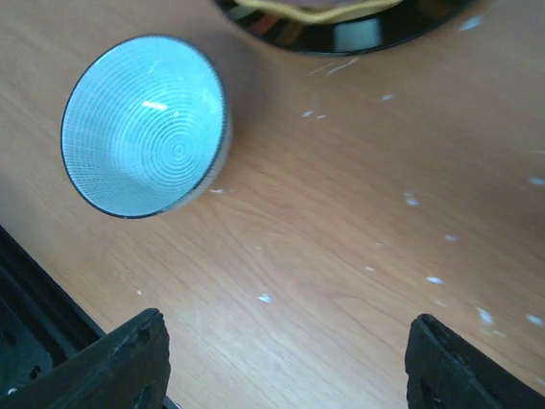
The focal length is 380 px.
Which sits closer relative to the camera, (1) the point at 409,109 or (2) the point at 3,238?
(1) the point at 409,109

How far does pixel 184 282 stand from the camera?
0.876 feet

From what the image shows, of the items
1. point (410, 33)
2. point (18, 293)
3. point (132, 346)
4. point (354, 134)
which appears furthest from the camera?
point (18, 293)

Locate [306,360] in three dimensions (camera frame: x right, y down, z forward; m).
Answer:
(0.022, 0.099, 0.239)

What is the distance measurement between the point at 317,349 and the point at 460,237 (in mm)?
112

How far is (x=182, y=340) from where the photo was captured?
0.862 ft

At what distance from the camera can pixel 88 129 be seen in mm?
249

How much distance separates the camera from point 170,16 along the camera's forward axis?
0.971ft

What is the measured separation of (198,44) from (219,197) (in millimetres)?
120

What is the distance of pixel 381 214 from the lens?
0.24 meters

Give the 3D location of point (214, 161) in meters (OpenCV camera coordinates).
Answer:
(-0.033, -0.024, 0.213)

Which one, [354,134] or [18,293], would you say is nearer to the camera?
[354,134]

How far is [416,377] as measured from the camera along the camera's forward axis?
0.09 meters

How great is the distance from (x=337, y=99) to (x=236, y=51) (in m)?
0.09

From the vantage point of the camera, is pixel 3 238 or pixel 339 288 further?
pixel 3 238

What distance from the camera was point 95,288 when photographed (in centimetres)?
28.6

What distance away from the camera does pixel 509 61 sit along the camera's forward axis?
22.5cm

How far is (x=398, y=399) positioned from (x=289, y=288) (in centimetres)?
9.2

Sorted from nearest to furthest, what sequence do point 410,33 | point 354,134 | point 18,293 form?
point 410,33, point 354,134, point 18,293

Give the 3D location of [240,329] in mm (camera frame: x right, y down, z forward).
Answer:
(-21, 83, 252)

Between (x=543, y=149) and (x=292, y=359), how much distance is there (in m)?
0.20

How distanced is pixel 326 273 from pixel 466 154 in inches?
4.50

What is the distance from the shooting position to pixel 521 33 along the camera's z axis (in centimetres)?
22.5
